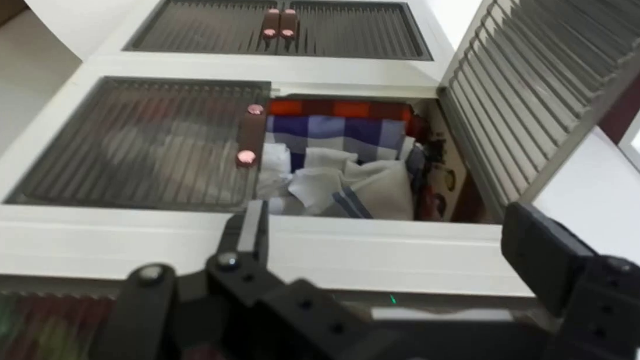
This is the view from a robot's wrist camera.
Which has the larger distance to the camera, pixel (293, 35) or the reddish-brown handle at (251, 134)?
pixel (293, 35)

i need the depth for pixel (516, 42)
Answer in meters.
0.361 meters

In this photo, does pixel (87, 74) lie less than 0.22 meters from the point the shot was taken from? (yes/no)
no

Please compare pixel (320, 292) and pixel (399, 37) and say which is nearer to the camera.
pixel (320, 292)

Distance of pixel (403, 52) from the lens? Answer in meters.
0.546 meters

